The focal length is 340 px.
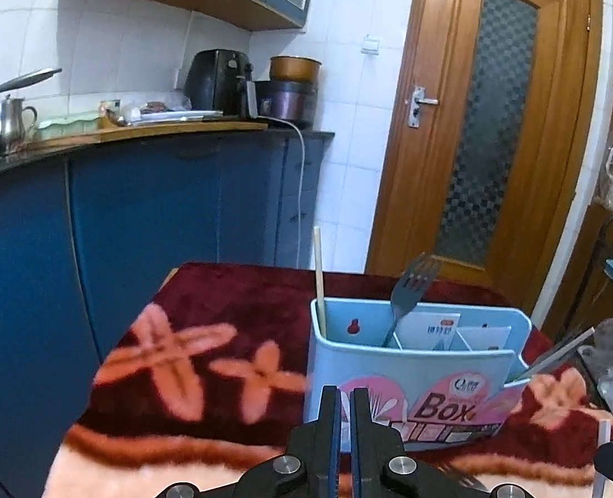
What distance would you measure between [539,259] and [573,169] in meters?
0.454

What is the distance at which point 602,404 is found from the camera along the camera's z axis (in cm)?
35.2

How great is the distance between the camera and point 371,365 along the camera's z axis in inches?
8.09

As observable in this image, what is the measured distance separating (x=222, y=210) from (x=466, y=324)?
839 mm

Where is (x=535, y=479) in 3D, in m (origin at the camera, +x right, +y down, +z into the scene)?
(0.194, 0.191, 0.195)

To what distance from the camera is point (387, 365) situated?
20.5 centimetres

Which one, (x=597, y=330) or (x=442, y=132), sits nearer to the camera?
(x=597, y=330)

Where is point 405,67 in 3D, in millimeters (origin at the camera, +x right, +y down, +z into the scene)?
(391, -799, 1293)

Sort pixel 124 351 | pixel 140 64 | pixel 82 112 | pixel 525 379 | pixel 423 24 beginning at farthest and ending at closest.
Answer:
1. pixel 423 24
2. pixel 140 64
3. pixel 82 112
4. pixel 124 351
5. pixel 525 379

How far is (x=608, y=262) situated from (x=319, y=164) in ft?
4.261

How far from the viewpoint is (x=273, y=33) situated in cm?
151.9

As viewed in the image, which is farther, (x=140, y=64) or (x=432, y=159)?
(x=432, y=159)

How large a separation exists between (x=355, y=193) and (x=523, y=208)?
779mm

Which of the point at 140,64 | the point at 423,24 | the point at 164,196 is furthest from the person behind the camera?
the point at 423,24

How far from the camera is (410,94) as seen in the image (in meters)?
1.298

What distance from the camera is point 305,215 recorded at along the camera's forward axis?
1591 mm

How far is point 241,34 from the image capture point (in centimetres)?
148.9

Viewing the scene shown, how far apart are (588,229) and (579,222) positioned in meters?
0.153

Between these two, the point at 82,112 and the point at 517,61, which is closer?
the point at 82,112

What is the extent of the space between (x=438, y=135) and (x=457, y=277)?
0.651 metres

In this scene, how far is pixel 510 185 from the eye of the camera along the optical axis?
1.279m

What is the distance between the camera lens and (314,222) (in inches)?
67.47

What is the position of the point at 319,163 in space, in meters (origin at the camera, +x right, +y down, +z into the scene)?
(0.053, -0.403, 1.592)
